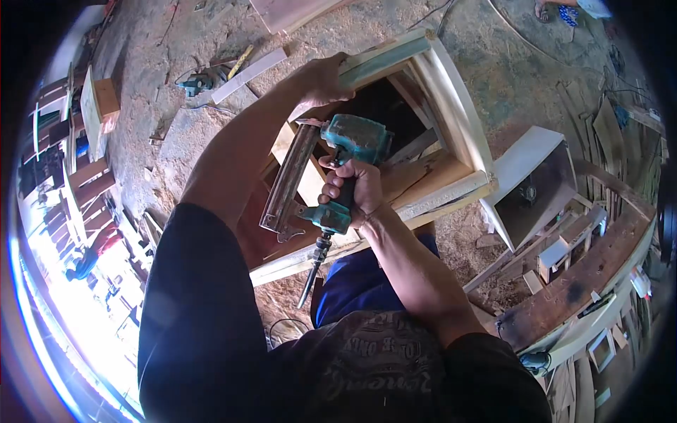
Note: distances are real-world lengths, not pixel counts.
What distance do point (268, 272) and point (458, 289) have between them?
18.16 inches

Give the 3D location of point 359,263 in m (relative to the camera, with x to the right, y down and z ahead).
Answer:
(0.040, 0.142, 0.613)

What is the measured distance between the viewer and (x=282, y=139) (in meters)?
0.377

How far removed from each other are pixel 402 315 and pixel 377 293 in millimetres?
191

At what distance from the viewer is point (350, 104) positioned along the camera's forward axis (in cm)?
115.7

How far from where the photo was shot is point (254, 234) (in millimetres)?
651

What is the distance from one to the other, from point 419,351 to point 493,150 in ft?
3.752

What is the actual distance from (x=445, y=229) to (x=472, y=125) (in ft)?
3.244

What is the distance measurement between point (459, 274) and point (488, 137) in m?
0.914

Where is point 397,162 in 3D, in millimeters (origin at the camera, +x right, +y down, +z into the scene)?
(178, -179, 721)

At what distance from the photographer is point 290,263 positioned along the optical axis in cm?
52.7

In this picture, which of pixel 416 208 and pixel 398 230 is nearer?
pixel 398 230

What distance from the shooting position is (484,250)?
1.191 meters

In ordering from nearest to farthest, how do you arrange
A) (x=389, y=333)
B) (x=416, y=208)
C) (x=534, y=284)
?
1. (x=389, y=333)
2. (x=416, y=208)
3. (x=534, y=284)

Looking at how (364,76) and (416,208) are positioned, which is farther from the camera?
(416,208)

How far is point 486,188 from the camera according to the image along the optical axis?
0.359 m

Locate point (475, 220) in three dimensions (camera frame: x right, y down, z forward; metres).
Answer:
(0.767, 0.038, 1.120)

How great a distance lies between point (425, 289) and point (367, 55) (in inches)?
15.36

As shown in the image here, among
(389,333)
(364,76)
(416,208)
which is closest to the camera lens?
(389,333)

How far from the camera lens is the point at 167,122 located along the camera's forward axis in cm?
118.2

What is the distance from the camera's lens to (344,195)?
1.107 ft

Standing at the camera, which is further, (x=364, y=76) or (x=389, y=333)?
(x=364, y=76)

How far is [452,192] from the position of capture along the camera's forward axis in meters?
0.382
